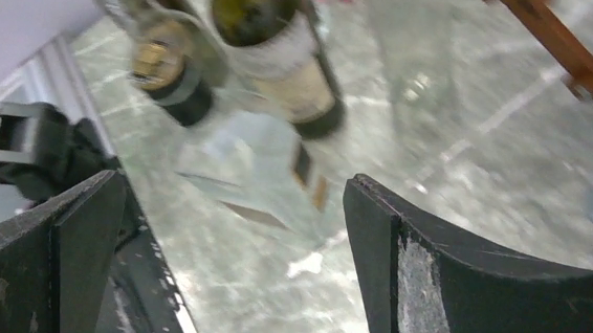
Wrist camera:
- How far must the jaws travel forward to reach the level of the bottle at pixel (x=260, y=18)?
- approx. 19.1 cm
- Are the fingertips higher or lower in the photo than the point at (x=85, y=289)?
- higher
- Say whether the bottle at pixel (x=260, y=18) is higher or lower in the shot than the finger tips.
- higher
